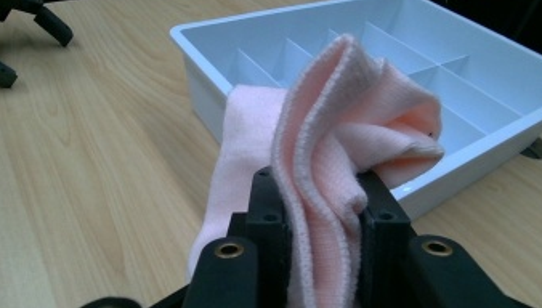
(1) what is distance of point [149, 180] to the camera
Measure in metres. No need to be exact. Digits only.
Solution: 0.29
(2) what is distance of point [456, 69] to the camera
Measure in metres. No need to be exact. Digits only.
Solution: 0.39
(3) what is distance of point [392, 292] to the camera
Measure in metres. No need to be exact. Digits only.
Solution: 0.07
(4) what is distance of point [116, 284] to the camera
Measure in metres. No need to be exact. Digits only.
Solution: 0.22
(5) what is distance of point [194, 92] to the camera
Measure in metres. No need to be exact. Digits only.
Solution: 0.33
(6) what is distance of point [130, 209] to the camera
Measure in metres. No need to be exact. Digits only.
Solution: 0.27
